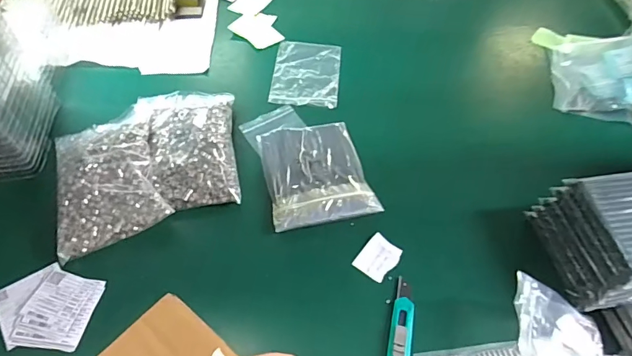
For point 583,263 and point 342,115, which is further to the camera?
point 342,115

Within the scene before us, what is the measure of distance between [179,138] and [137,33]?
14.31 inches

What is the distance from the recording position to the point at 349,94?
805 mm

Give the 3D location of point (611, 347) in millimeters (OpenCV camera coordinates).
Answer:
(369, 211, 533)

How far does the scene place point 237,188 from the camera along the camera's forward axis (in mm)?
619

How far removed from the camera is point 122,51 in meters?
0.835

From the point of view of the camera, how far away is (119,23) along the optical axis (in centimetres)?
88.2

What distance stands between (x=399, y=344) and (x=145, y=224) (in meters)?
0.358

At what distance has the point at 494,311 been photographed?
54.7 cm

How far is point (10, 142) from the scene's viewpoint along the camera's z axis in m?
0.598

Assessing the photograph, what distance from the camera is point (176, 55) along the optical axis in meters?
0.836

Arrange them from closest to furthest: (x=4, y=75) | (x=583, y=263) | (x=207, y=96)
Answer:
(x=583, y=263) < (x=4, y=75) < (x=207, y=96)

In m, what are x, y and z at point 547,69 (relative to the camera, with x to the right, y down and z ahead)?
(0.471, -0.220, 0.871)

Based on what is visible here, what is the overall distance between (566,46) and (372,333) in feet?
2.430

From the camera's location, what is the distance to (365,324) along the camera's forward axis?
540 millimetres

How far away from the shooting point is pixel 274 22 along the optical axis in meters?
0.922

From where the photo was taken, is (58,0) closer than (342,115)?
No

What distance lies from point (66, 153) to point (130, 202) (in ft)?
0.454

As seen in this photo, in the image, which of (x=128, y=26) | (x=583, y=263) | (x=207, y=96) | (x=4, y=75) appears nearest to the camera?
(x=583, y=263)

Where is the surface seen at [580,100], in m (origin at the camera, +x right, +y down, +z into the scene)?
(0.483, -0.142, 0.782)

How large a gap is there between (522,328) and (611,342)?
170 millimetres

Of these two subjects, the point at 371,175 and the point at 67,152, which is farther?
the point at 371,175

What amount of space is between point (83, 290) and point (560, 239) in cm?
61.8
